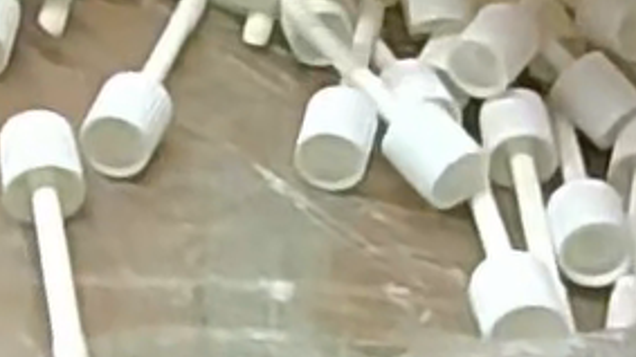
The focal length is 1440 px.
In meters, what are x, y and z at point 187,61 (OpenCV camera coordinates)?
(-0.036, -0.032, 0.398)

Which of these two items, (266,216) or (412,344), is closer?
(412,344)

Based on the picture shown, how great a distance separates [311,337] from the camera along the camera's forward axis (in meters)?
0.31

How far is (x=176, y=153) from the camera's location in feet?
1.18

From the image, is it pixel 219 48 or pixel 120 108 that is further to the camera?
pixel 219 48

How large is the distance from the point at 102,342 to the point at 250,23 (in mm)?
132

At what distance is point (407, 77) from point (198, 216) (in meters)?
0.07

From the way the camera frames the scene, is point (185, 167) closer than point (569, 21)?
Yes

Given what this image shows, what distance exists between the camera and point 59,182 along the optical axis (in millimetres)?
334

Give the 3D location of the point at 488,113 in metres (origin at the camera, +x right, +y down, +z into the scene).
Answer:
(0.045, -0.017, 0.379)

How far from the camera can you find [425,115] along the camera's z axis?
359mm

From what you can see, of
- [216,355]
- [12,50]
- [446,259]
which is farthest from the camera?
[12,50]

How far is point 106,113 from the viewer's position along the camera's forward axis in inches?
13.59

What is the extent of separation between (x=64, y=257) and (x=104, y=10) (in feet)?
0.37

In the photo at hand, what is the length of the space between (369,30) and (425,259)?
89 millimetres

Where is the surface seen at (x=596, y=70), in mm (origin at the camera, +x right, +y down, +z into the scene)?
(75, -29, 387)

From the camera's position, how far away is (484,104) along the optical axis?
38.1 centimetres

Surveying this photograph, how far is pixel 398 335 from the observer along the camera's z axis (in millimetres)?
317

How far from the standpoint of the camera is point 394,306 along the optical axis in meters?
0.32

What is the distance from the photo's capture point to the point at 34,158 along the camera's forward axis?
1.097 feet

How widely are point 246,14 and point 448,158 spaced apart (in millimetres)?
91

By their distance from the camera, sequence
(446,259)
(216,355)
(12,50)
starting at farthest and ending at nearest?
(12,50)
(446,259)
(216,355)

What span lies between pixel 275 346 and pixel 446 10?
12.7 centimetres
